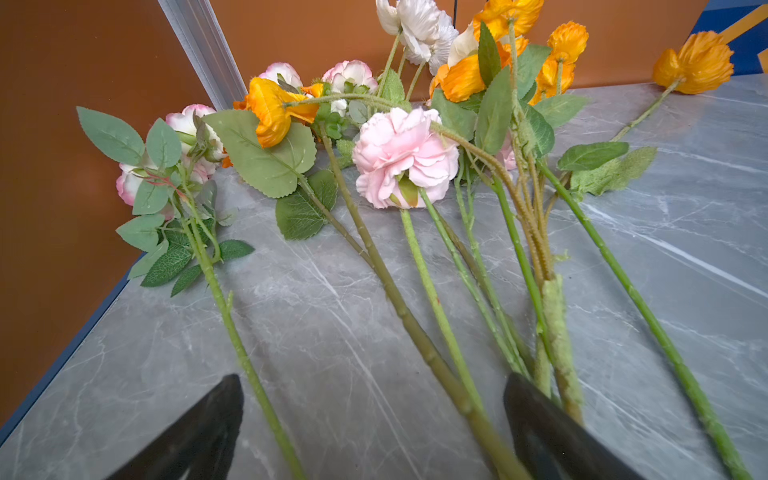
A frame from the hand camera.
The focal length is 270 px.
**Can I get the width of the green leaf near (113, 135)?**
3.4 centimeters

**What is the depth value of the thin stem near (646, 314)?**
15.2 centimeters

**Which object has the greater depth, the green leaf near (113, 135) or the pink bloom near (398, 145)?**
The green leaf

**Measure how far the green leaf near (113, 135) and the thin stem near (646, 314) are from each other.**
42.8 centimeters

